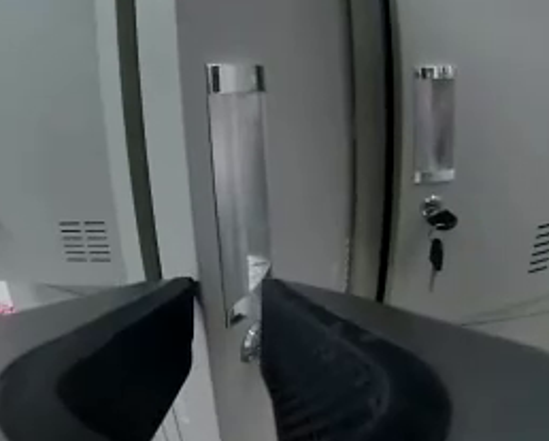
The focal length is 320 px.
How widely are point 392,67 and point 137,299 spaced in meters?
0.297

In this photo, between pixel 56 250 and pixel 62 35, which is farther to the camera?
pixel 56 250

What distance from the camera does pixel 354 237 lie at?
0.361 metres

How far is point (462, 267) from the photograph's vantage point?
340 mm

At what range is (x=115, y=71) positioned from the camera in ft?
1.043

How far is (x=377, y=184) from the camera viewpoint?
33.4cm

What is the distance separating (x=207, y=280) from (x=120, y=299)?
32 millimetres

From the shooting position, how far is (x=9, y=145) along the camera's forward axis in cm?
33.7

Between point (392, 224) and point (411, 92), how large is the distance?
0.132 m

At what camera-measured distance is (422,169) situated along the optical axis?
11.73 inches

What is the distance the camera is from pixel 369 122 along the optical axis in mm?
309

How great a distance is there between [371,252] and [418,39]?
22.5 cm

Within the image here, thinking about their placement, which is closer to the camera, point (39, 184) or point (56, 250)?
point (39, 184)

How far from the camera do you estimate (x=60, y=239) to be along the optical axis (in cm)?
40.0

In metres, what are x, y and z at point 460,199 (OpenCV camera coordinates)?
(0.185, -0.013, 0.310)

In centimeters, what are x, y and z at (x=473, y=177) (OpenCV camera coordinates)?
(19.7, -3.3, 30.2)

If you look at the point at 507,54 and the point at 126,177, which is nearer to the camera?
the point at 507,54
